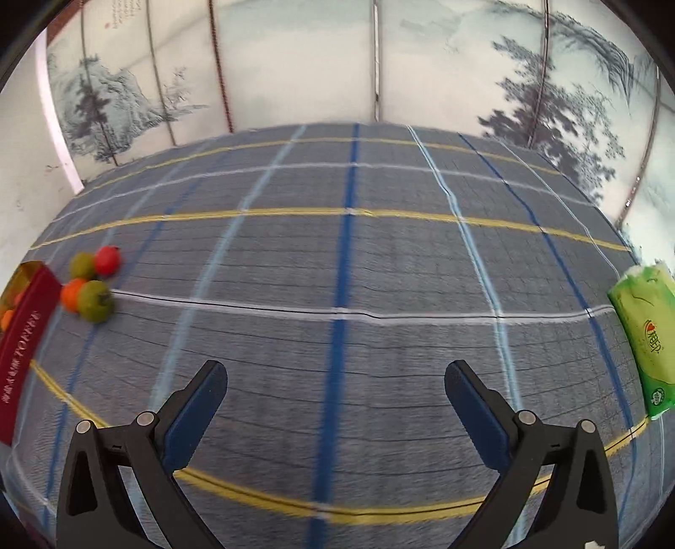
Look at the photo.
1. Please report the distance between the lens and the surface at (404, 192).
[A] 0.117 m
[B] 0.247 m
B
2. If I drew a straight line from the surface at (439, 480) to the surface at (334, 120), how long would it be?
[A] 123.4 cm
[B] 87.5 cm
B
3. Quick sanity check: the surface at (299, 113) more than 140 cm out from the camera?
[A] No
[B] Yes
A
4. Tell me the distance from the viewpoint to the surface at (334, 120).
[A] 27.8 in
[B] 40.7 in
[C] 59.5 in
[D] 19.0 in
A
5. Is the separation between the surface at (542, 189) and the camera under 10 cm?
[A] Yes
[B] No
B
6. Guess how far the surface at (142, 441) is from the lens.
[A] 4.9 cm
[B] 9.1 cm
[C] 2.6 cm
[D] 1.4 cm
A
